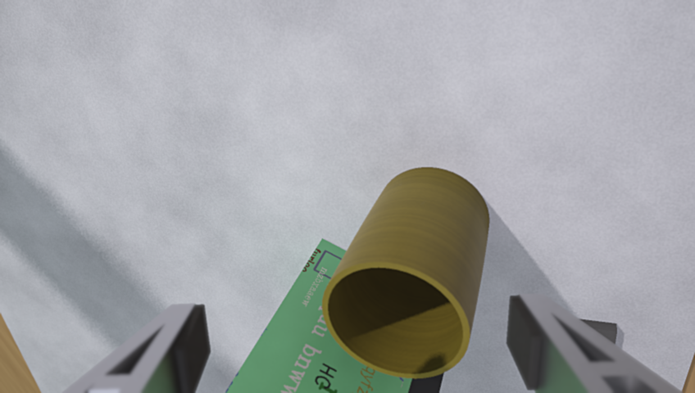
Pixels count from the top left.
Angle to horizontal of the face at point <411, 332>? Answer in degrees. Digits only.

89

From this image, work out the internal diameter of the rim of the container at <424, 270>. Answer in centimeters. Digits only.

4

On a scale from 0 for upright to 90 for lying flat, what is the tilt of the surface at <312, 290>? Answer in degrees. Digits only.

0

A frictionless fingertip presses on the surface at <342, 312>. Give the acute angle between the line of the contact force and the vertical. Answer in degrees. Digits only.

90

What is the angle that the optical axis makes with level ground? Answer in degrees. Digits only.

54

